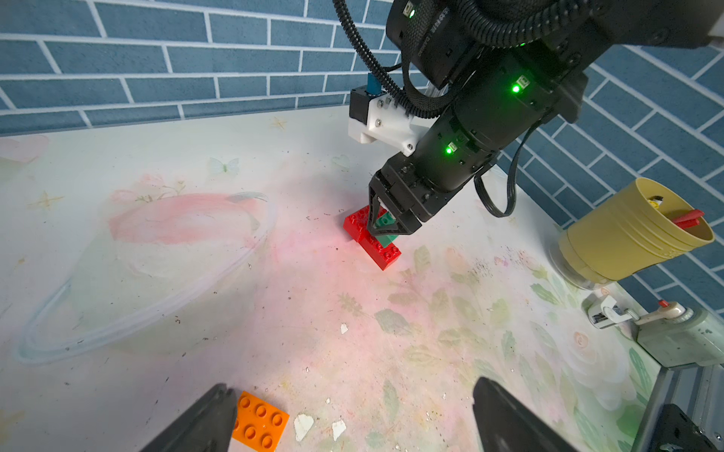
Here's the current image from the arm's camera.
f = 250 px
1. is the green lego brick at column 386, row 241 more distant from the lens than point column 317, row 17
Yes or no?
No.
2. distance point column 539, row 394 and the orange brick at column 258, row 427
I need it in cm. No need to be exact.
34
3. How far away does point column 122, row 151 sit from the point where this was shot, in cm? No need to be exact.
34
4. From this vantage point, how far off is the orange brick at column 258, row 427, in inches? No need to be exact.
9
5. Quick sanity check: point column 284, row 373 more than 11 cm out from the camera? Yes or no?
Yes.
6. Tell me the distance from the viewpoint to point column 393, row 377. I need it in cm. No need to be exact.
29
